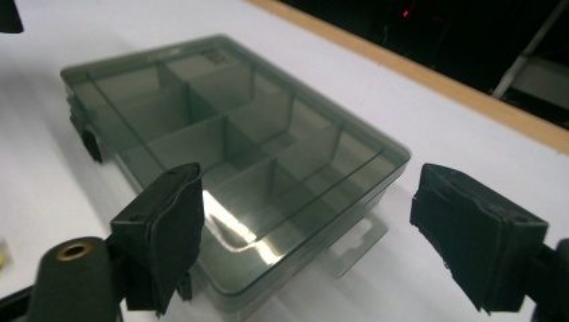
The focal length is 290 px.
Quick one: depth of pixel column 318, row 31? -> About 477 millimeters.
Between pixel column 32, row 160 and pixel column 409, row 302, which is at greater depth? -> Pixel column 32, row 160.
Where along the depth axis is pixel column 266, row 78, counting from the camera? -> About 240 millimeters.
